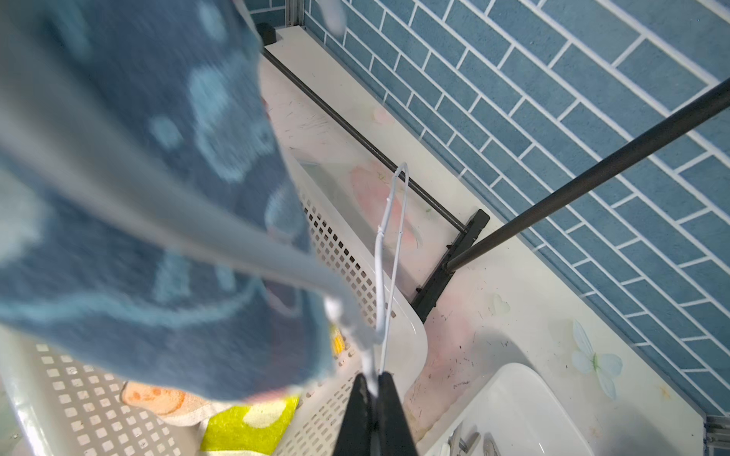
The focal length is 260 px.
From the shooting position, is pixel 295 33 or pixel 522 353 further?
pixel 295 33

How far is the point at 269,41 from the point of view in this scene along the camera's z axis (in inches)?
22.97

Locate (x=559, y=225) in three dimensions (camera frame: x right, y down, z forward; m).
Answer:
(0.366, -0.003, 0.483)

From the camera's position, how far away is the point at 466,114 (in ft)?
1.682

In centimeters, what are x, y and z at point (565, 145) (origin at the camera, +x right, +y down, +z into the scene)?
(32.9, -12.6, 42.3)

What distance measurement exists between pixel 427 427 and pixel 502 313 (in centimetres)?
21.7

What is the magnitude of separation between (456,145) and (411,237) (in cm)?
23.8

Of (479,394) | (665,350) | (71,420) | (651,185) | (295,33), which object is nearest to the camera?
(71,420)

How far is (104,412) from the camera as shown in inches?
7.95

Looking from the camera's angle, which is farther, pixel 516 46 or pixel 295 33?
pixel 295 33

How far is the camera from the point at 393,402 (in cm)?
7.6

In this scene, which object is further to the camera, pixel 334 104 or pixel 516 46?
pixel 334 104

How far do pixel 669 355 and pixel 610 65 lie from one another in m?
0.467

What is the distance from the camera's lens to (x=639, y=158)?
0.655ft

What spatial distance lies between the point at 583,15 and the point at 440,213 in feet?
1.029

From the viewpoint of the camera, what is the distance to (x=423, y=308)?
0.368m

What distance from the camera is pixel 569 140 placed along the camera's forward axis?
417 mm

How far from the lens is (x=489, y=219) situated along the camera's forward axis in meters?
0.528

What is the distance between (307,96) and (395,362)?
49.8cm

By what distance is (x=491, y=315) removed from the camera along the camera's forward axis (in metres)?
0.422

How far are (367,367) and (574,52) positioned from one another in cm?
49.5

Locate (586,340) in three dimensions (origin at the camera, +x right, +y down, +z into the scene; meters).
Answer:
(0.399, 0.189, 0.453)

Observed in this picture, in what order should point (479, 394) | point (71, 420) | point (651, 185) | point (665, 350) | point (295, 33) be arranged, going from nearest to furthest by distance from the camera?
point (71, 420) < point (479, 394) < point (651, 185) < point (665, 350) < point (295, 33)
